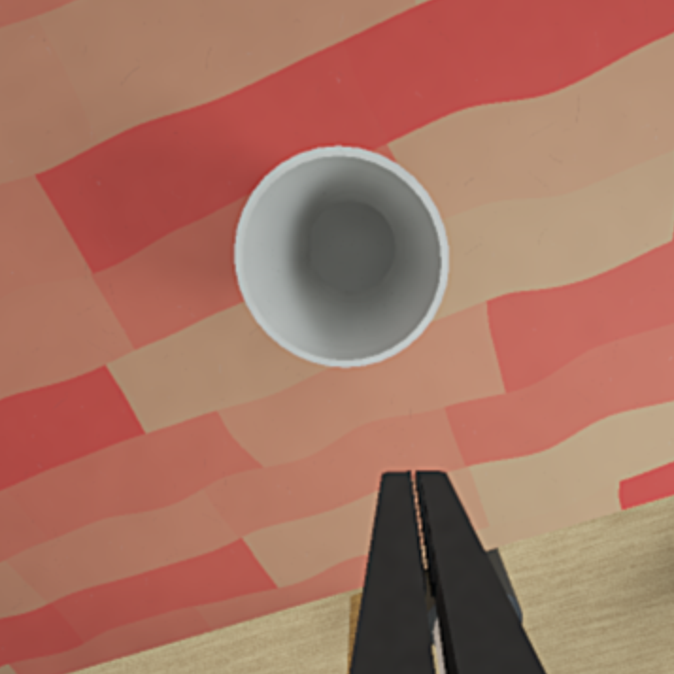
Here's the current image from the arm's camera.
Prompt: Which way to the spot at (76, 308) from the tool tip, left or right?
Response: left

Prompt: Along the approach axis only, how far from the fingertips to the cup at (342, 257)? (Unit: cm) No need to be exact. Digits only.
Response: 19

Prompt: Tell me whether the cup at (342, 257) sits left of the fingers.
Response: Yes.

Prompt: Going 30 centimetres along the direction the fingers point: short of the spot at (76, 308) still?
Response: No.

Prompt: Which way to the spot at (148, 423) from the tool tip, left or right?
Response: left

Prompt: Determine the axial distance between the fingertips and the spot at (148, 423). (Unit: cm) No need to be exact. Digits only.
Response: 18

